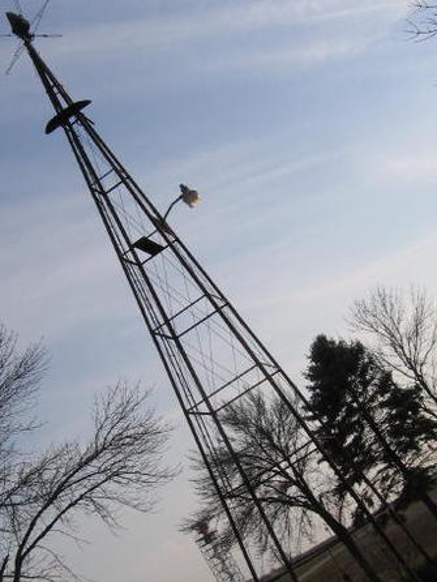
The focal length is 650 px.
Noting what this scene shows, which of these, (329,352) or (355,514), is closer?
(355,514)

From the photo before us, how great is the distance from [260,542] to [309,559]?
515 inches

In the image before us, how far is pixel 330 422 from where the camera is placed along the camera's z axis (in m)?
25.9

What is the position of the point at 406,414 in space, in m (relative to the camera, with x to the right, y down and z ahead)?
(7.78, 5.14, 26.80)

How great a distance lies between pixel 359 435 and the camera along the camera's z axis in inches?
1029

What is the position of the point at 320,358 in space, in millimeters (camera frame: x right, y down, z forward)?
(4244, 2841, 27122)

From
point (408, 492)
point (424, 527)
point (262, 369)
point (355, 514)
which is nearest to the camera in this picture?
point (262, 369)

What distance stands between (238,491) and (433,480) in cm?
1738

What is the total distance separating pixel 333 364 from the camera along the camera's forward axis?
26.5 meters

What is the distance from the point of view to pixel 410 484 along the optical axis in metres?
25.3

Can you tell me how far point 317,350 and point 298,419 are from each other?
17557 millimetres

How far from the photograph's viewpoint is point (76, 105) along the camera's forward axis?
11.8 meters

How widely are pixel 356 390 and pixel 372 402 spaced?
910 millimetres

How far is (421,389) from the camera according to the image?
27.9 metres

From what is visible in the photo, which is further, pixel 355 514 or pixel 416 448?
pixel 416 448

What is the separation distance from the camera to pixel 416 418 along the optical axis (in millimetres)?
26997

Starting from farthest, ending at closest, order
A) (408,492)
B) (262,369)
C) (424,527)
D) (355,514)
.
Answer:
(424,527), (408,492), (355,514), (262,369)

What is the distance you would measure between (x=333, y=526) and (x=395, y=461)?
6.49 m

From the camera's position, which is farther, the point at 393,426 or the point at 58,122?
the point at 393,426

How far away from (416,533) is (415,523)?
16.9 ft

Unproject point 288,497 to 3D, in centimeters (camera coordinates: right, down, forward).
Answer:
(232, 684, 2111)

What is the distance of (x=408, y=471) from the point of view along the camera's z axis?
82.9ft

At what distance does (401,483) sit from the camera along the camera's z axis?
2564 cm
